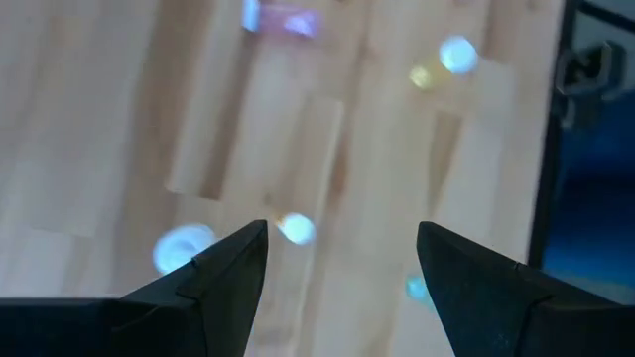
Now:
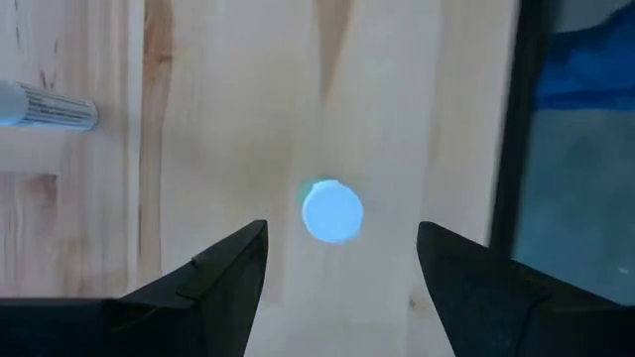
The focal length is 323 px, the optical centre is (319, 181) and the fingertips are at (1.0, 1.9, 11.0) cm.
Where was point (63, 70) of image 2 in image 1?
[279, 189]
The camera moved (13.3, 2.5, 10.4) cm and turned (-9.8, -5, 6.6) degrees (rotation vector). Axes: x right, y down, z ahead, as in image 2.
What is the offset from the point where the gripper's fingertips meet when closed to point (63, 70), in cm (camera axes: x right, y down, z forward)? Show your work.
Same point in image 1: (279, 189)
Lens distortion: small
With the camera's turn undone = (279, 189) rotated by (9.8, 5, -6.6) degrees = (305, 137)
Shift in x = 305 - 63 = 242 px
Pixels from centre = 305 - 319 = -14 px
Depth = (focal length · move right - pixels from centre · move ahead) / shift = (323 · 13.3 - (-14) · 10.4) / 242 = (4295.9 - (-145.6)) / 242 = 4441.5 / 242 = 18.4 cm
Right of the camera ≈ -14.8 cm
Down from the camera ≈ -6.4 cm
From the fingertips = (right, down, depth) - fingertips = (-14.8, -6.4, 18.4) - (1.0, 1.9, 11.0) = (-15.8, -8.3, 7.4) cm
Between the fingers? no
